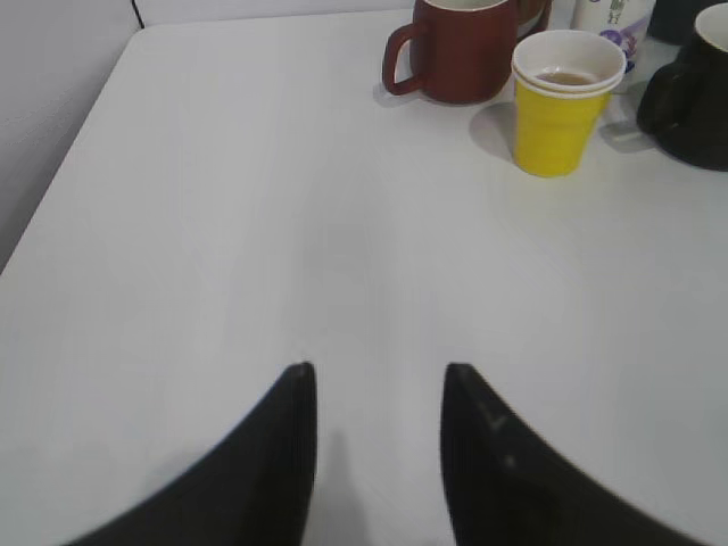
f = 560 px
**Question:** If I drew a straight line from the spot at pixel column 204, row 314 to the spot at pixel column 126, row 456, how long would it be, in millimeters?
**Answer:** 91 mm

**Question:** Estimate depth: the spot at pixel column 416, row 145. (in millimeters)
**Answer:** 446 mm

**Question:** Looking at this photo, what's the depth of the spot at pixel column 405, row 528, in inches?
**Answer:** 10.2 in

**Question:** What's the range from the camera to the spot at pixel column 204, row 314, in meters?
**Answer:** 0.348 m

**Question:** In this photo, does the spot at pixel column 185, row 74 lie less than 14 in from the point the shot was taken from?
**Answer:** no

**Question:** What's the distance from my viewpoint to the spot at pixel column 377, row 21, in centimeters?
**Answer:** 58.8 cm

